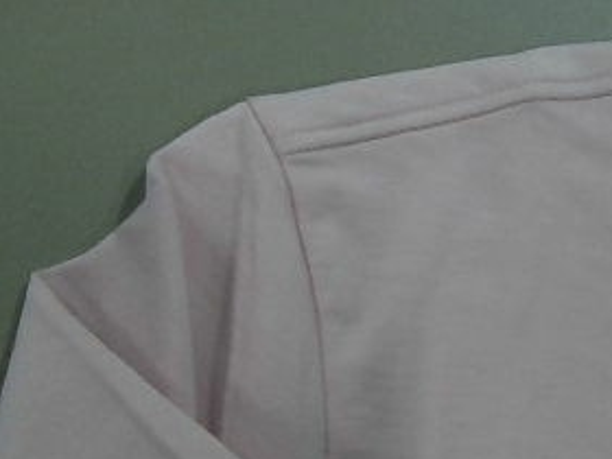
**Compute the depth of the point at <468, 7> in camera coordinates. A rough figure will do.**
254 mm from the camera.

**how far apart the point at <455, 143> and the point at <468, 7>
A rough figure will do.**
They're about 38 mm apart.

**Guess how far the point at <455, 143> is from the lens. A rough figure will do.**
240 mm, roughly.

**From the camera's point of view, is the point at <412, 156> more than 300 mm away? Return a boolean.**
False

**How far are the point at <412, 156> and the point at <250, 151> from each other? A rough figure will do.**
Around 37 mm.

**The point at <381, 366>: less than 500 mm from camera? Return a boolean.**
True

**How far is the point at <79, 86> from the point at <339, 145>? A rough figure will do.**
I get 59 mm.

